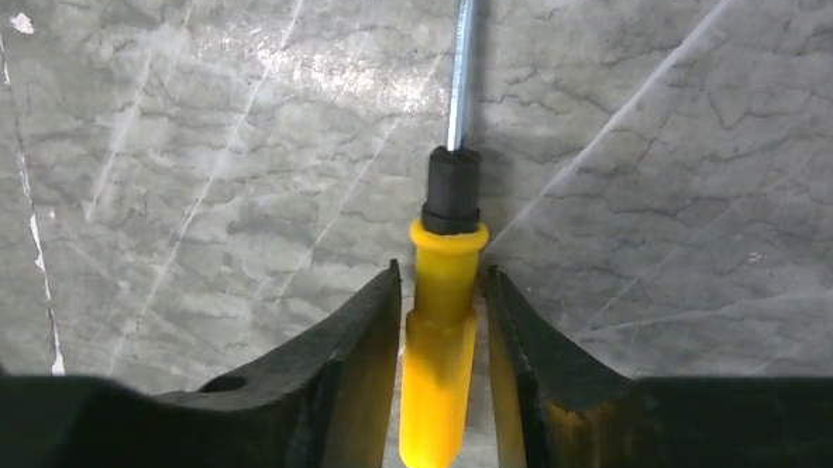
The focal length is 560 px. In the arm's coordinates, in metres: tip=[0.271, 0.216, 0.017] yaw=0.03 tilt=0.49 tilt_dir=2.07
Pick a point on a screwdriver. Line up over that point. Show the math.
Screwdriver: at (440, 361)
Spot straight below the gripper: (441, 284)
Error right in the picture ≈ 0.004 m
Error up in the picture ≈ -0.015 m
Picture right, in the arm's axes = (cos(yaw), sin(yaw)) = (cos(0.03), sin(0.03)) = (1.000, 0.030)
Picture up, in the arm's axes = (-sin(yaw), cos(yaw)) = (-0.030, 1.000)
Move = error right * picture right + error up * picture up = 0.004 * (1.000, 0.030) + (-0.015) * (-0.030, 1.000) = (0.004, -0.015) m
New position = tip + move = (0.271, 0.216) + (0.004, -0.015) = (0.275, 0.201) m
Distance to move = sqrt(0.004^2 + (-0.015)^2) = 0.016 m
Already lined up (within 0.02 m)? 0.016 < 0.02, so yes
